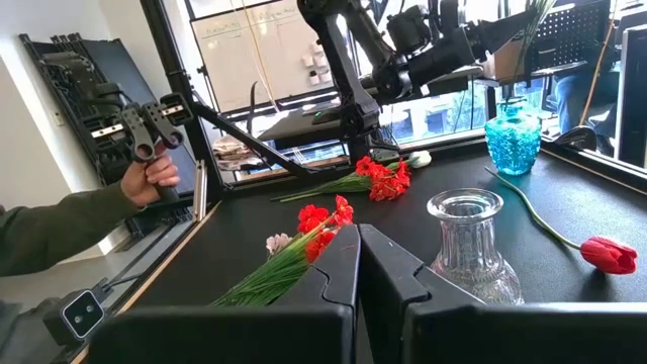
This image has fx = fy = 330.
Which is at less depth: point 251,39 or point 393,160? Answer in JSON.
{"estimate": "point 393,160"}
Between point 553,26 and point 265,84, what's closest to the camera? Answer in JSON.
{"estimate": "point 553,26"}
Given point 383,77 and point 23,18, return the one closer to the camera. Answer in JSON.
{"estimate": "point 383,77"}
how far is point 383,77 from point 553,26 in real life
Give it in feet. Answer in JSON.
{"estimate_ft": 7.0}
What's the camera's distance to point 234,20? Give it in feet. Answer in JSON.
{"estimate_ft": 10.3}
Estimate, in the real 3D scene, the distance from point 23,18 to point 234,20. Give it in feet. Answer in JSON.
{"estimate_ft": 5.1}
